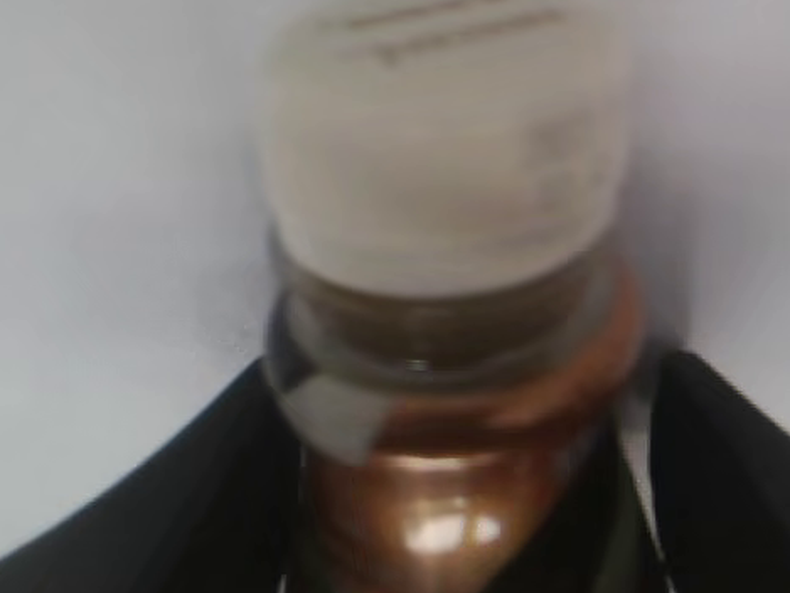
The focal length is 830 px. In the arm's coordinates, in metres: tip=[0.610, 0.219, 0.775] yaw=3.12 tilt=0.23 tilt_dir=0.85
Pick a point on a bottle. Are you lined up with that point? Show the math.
Bottle: at (445, 460)
Spot straight below the gripper: (483, 379)
Gap right in the image ≈ 0.000 m
Gap up in the image ≈ 0.024 m (measured in the arm's xy plane; from this camera angle, the point appears below the landing spot)
Image right, in the arm's axes = (cos(yaw), sin(yaw)) = (cos(3.12), sin(3.12)) = (-1.000, 0.022)
Image up, in the arm's axes = (-sin(yaw), cos(yaw)) = (-0.022, -1.000)
Move = gap right × image right + gap up × image up = 0.000 × (-1.000, 0.022) + 0.024 × (-0.022, -1.000) = (-0.001, -0.024) m
New position = tip + move = (0.610, 0.219) + (-0.001, -0.024) = (0.609, 0.195) m
Distance to move = √((-0.001)² + (-0.024)²) = 0.024 m
Lined up (within 0.02 m)? 0.024 ≥ 0.02, so no
